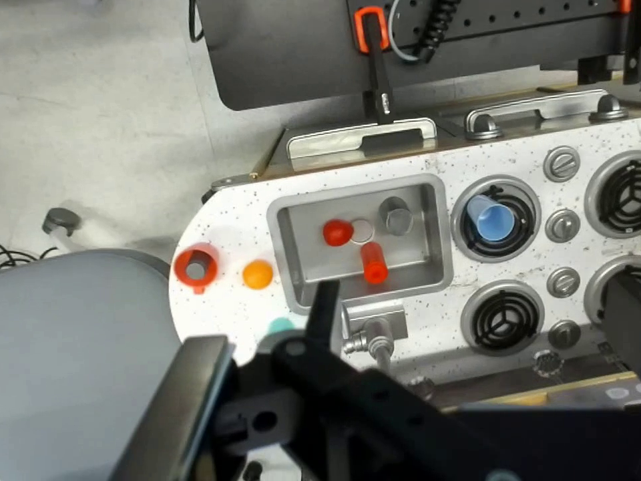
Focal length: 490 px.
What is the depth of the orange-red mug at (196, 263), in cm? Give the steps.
Actual size: about 5.4 cm
Edges: (183, 252), (214, 279)
Size in the image = sqrt((214 - 183)^2 + (279 - 252)^2) = 41 px
Depth = focal length * actual size / size in the image = 490 * 5.4 / 41 = 64.5 cm
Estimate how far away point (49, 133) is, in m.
1.132
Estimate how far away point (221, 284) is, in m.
0.706
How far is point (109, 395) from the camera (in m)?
0.840
